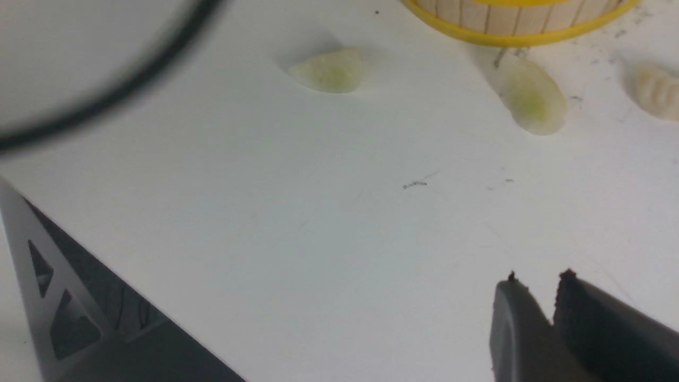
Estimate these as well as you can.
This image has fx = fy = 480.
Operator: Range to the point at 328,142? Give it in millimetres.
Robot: 365 mm
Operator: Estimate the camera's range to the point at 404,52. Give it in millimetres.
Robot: 362 mm
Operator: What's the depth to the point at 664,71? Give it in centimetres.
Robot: 30.2 cm
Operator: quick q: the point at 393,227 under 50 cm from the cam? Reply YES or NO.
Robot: YES
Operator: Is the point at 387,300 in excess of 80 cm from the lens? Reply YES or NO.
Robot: NO
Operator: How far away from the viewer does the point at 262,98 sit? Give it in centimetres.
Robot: 38.3 cm
